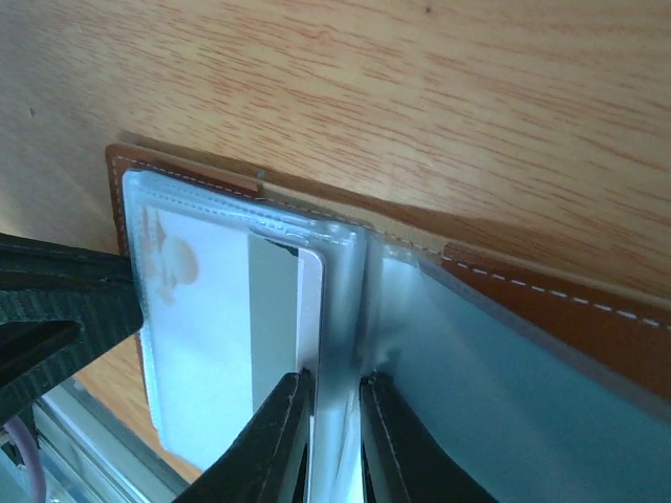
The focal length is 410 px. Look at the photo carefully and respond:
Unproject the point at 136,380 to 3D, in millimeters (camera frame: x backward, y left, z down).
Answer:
(-165, 79, 53)

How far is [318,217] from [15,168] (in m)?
0.145

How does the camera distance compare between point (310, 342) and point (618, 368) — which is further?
point (310, 342)

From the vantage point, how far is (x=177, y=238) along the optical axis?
10.2 centimetres

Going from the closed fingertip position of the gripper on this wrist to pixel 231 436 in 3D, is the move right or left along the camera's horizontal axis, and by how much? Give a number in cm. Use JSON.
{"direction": "left", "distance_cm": 2.9}

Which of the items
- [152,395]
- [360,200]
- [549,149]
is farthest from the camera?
[152,395]

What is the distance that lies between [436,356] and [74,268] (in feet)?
0.331

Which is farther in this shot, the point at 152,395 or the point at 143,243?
the point at 152,395

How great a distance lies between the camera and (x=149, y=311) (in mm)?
117

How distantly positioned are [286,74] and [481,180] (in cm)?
4.5

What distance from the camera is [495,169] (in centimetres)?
6.9

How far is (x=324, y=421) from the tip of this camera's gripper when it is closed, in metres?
0.007

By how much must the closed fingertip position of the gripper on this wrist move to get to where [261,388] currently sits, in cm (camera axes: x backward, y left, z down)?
(-0.9, 1.9, 0.1)

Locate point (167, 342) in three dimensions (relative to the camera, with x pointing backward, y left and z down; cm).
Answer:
(-11.6, 4.7, 2.7)

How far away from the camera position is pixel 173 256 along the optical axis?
10.5 centimetres

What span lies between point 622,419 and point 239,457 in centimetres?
6.0

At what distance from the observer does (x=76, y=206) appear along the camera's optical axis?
146 mm

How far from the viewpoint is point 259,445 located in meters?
0.062

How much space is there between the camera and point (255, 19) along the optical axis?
0.084m

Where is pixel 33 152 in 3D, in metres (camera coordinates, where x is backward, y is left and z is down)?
(-0.150, 0.110, -0.035)

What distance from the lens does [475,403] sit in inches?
3.08

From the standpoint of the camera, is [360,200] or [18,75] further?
[18,75]

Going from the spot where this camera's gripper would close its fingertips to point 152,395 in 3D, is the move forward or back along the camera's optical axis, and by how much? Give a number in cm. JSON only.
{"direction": "forward", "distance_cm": 3.4}

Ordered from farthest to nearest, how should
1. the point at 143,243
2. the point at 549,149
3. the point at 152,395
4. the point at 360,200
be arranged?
1. the point at 152,395
2. the point at 143,243
3. the point at 360,200
4. the point at 549,149

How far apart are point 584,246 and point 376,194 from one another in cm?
3.7

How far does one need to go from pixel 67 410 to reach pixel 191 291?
0.576ft

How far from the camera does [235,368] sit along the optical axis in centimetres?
10.6
